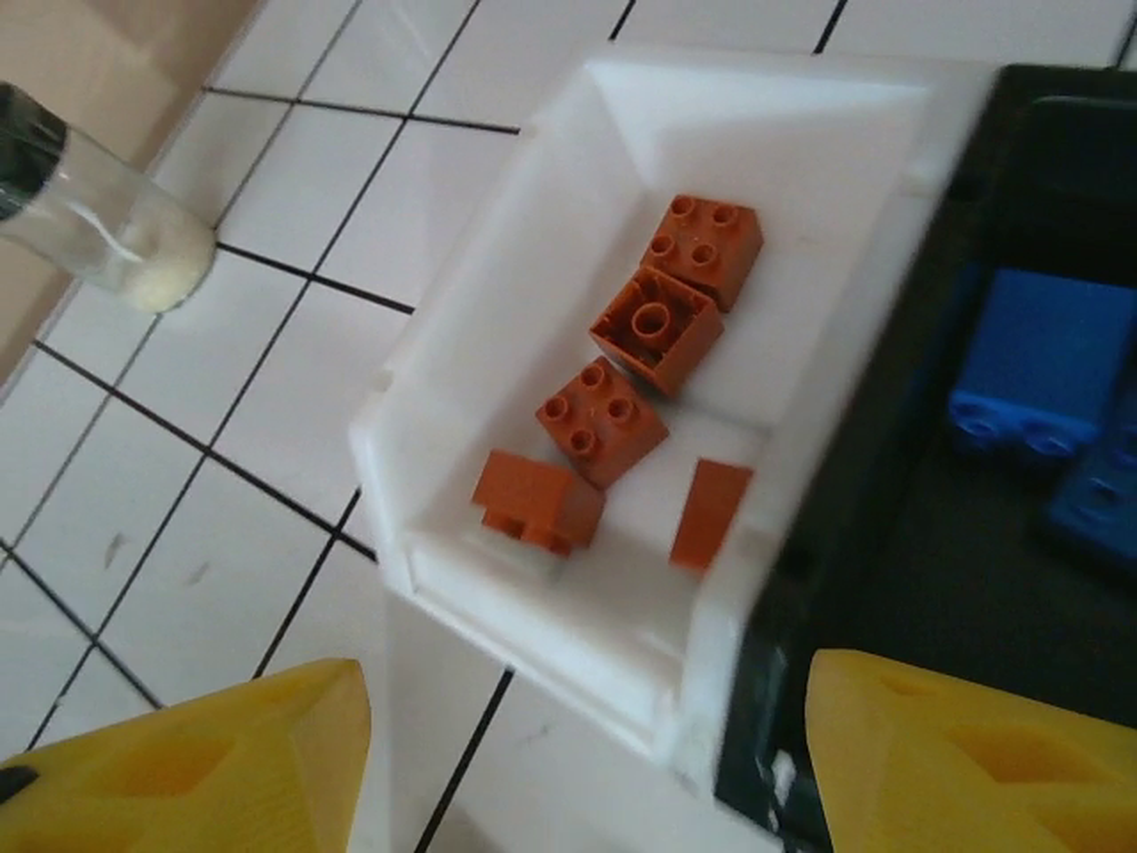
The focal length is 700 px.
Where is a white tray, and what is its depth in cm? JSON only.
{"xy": [839, 146], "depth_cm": 19.0}
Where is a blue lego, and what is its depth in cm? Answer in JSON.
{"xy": [1052, 338], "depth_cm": 17.4}
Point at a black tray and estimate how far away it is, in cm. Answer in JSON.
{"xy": [917, 560], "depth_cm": 19.6}
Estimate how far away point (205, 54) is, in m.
0.529
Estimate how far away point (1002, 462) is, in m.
0.195
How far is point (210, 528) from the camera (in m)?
0.320
